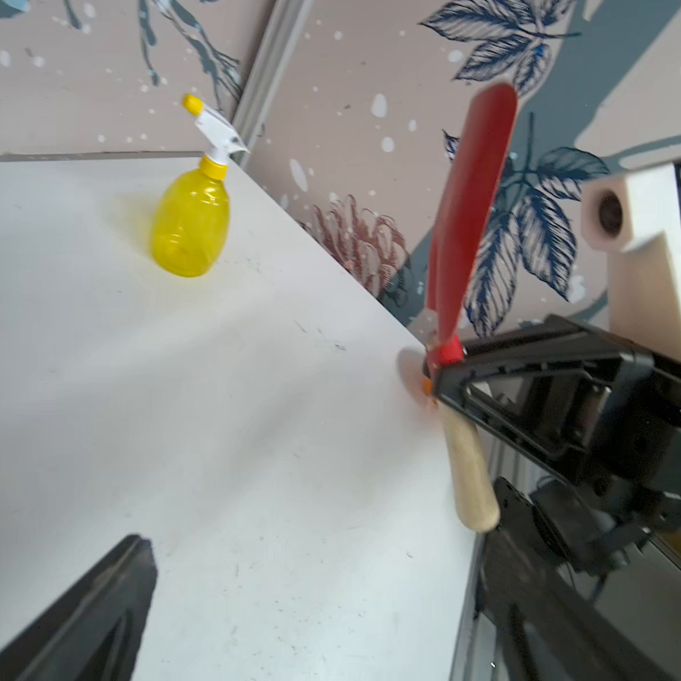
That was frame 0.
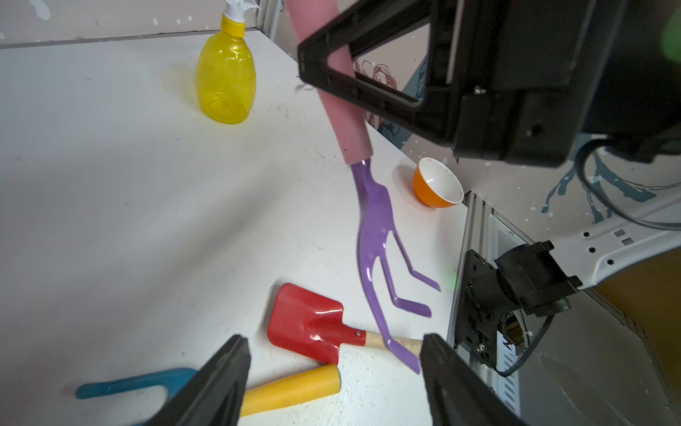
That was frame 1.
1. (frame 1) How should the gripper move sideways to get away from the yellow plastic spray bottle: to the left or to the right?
right
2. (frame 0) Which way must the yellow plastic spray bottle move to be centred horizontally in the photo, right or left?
right
